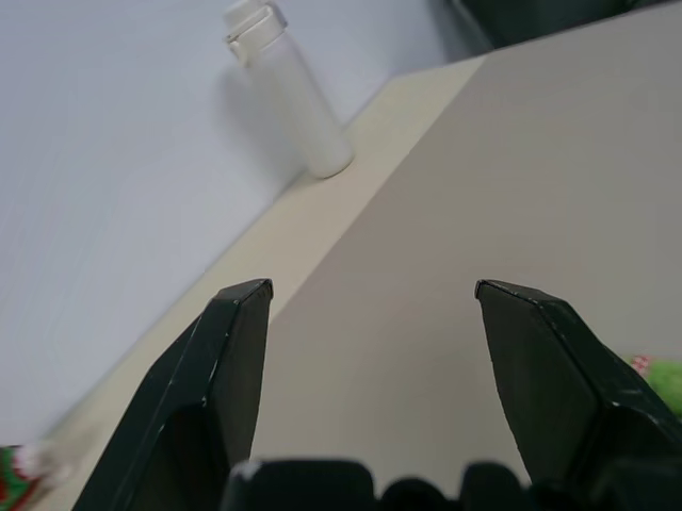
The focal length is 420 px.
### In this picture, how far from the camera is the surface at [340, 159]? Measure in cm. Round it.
It's 60 centimeters away.

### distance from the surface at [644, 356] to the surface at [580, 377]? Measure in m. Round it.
Approximately 0.20 meters.

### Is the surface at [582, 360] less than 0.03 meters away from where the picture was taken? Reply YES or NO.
NO

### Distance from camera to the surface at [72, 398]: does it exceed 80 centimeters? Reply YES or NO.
NO

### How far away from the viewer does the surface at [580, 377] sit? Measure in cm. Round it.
The surface at [580, 377] sits about 6 centimeters away.

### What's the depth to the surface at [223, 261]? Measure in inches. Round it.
About 24 inches.

